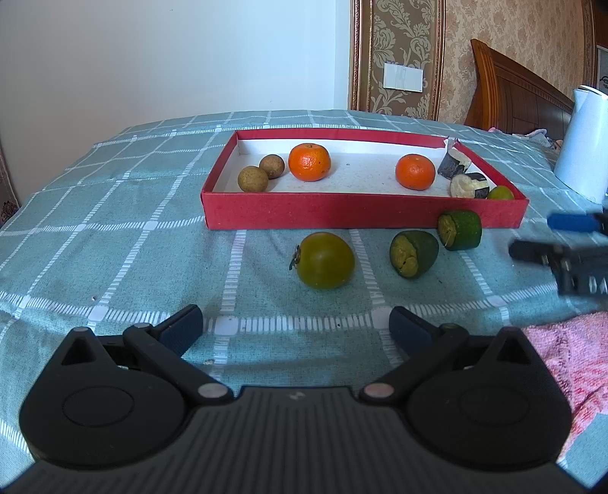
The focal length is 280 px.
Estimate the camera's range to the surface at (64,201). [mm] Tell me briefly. Estimated at 281 mm.
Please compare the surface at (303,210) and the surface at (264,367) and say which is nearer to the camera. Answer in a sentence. The closer one is the surface at (264,367).
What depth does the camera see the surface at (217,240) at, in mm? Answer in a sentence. Its depth is about 216 mm.
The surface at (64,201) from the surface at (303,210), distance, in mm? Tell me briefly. Close to 321 mm.
